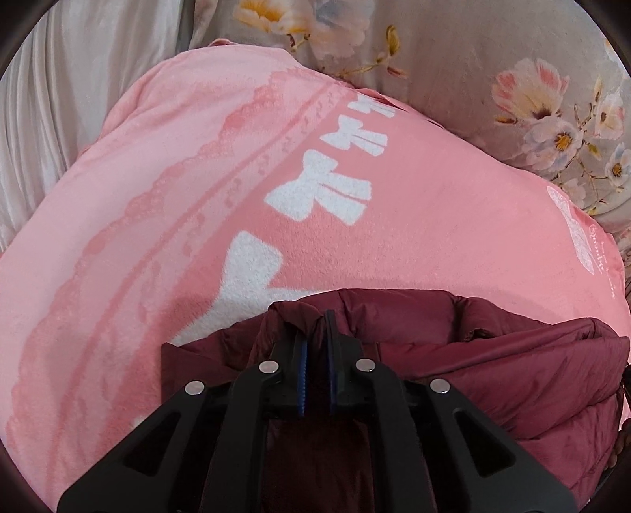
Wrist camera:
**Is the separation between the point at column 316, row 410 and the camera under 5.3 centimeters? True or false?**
false

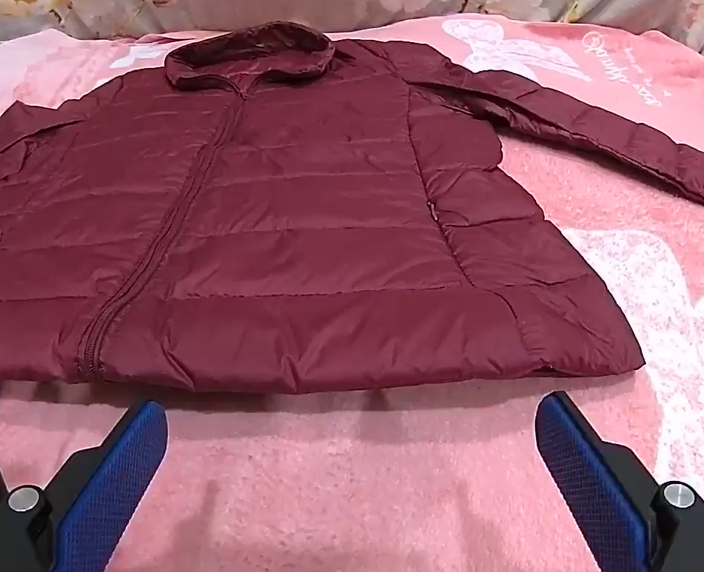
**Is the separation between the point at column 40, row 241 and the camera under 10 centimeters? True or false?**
false

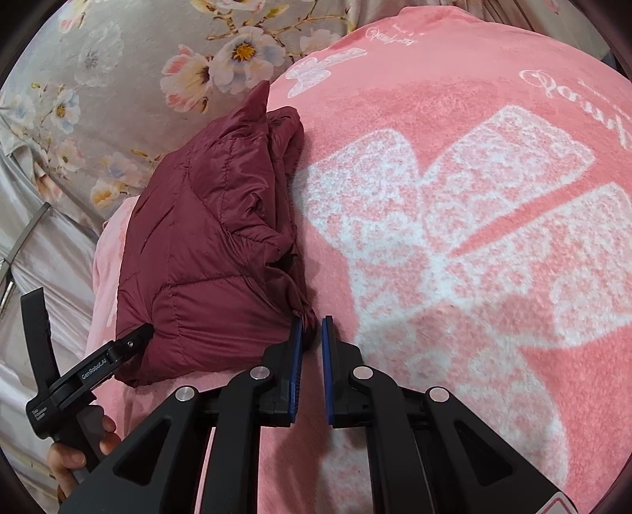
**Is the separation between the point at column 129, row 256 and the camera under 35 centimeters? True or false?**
true

